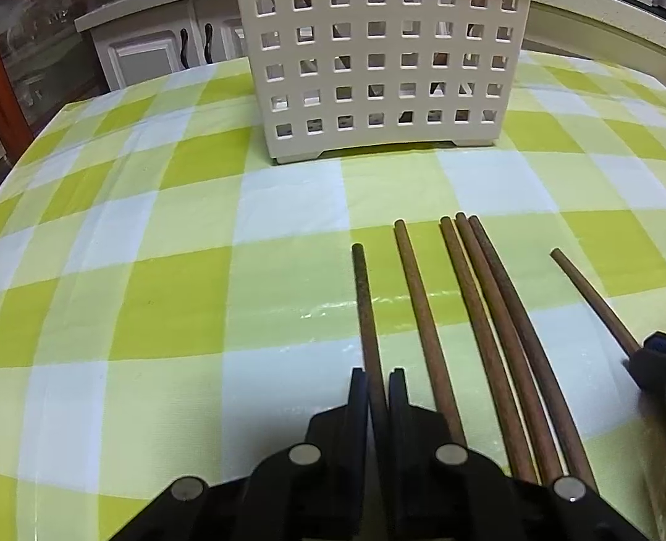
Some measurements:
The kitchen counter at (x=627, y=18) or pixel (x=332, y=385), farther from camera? kitchen counter at (x=627, y=18)
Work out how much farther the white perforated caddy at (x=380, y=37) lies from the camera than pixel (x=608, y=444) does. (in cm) 5.7
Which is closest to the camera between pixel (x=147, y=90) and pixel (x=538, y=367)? pixel (x=538, y=367)
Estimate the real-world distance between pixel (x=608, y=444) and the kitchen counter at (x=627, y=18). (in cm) 51.5
